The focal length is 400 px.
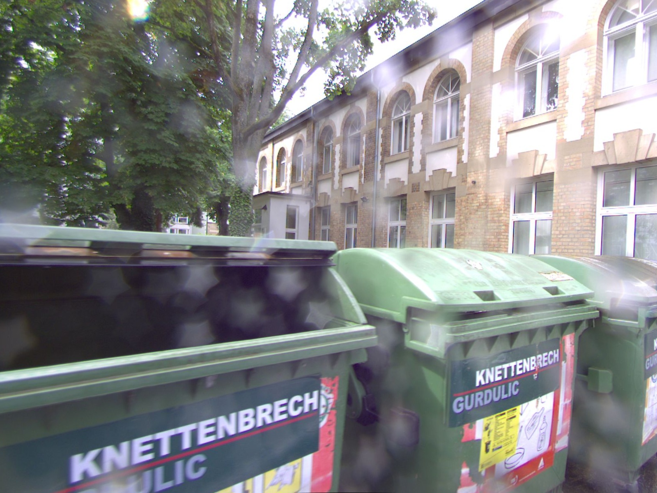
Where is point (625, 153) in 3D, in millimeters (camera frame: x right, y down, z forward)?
(5711, -1722, 7512)

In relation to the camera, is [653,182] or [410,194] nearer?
[653,182]

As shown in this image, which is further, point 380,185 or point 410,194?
point 380,185

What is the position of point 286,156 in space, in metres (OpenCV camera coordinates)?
(-2.19, -4.55, 21.49)

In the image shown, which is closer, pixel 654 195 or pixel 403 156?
pixel 654 195

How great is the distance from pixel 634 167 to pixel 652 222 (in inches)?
45.4

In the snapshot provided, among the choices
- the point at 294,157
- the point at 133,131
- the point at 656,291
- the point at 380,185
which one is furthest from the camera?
the point at 294,157

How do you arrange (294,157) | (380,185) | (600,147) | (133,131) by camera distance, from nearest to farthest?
1. (600,147)
2. (133,131)
3. (380,185)
4. (294,157)

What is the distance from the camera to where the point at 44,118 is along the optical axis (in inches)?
533

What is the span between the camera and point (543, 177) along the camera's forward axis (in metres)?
9.71

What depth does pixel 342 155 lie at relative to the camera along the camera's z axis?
1686cm

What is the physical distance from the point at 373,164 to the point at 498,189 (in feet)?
17.8

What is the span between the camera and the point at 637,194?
8048 millimetres

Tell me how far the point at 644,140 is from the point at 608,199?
4.03 ft

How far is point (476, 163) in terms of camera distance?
34.8ft

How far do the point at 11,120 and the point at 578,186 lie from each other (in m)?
18.3

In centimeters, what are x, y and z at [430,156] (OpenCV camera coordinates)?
(313, -266, 1230)

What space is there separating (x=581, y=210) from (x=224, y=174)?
3334 centimetres

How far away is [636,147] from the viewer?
24.3 feet

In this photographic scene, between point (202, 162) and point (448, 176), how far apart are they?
25.5ft

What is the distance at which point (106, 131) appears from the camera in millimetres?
15598

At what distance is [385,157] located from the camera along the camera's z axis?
14.2 metres

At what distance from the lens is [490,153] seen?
1031 cm
